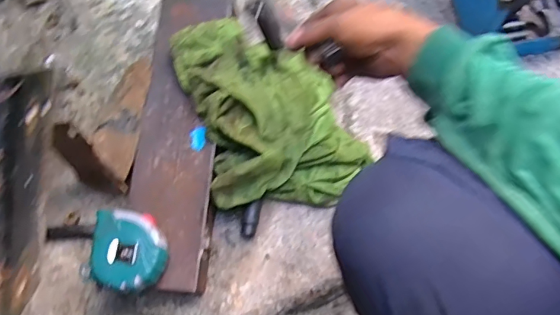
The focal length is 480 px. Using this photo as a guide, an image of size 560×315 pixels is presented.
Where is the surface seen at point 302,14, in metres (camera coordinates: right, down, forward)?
(0.035, -0.226, 0.753)

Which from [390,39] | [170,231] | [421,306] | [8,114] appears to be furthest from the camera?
[170,231]

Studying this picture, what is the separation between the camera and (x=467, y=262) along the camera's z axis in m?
0.323

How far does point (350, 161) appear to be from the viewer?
652 mm

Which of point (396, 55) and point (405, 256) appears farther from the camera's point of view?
point (396, 55)

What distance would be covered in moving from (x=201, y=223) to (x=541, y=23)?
60.6cm

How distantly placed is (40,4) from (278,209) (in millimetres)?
375

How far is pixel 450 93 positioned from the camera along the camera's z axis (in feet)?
1.324

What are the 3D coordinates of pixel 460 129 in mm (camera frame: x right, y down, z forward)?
(150, -23, 400)

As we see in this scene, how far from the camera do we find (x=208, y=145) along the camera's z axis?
0.644 m

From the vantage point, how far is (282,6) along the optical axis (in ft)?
2.462

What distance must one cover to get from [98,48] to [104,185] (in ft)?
0.821

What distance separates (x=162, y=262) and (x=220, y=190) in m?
0.113

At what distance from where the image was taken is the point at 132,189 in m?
0.634

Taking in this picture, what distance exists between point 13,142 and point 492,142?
1.086 feet

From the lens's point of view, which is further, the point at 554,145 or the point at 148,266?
the point at 148,266

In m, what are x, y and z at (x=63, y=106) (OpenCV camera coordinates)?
(-0.337, -0.079, 0.737)

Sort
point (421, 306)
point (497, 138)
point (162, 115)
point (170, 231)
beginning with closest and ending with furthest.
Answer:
1. point (421, 306)
2. point (497, 138)
3. point (170, 231)
4. point (162, 115)

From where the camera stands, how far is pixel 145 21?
78.0cm

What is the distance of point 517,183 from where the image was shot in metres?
0.358

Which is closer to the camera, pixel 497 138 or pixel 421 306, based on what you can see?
pixel 421 306

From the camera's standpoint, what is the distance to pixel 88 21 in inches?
31.37

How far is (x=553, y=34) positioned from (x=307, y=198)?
0.468 m
